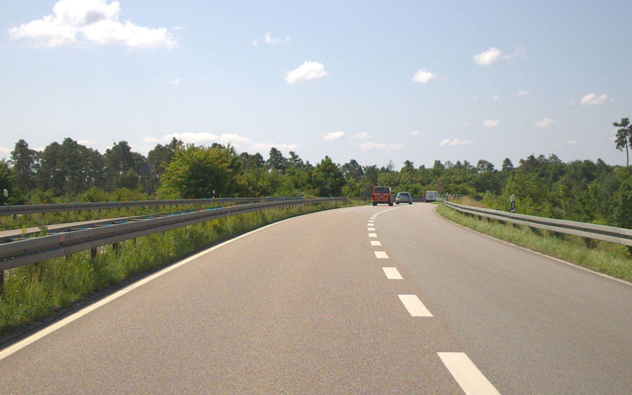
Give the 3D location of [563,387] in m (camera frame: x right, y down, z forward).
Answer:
(1.91, 1.46, 9.61)

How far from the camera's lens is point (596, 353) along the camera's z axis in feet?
38.1

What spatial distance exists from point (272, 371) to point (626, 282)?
11872 mm

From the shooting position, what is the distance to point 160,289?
17848 millimetres

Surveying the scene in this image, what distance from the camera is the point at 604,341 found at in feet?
42.1

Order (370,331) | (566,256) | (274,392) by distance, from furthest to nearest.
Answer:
(566,256) → (370,331) → (274,392)

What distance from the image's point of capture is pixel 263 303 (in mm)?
16072

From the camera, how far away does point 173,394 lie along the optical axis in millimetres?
9088

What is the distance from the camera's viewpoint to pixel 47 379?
31.7 feet

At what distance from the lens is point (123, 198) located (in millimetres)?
68885

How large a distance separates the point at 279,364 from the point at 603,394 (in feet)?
9.05

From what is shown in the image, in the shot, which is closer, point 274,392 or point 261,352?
point 274,392

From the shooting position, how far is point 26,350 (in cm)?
1127

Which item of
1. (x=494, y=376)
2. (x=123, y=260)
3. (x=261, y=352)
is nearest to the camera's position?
(x=494, y=376)

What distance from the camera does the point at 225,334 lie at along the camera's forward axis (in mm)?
12692

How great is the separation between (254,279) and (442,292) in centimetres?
345

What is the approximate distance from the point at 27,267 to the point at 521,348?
5702mm

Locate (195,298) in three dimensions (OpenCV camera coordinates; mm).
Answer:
(-1612, 1345, 16644)

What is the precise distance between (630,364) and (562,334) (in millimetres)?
2173

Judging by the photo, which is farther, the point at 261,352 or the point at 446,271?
the point at 446,271

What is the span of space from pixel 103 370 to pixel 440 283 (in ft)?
33.9

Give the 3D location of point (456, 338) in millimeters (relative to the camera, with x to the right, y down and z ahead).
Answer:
(1430, 1424, 12679)

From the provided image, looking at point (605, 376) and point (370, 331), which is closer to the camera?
point (605, 376)
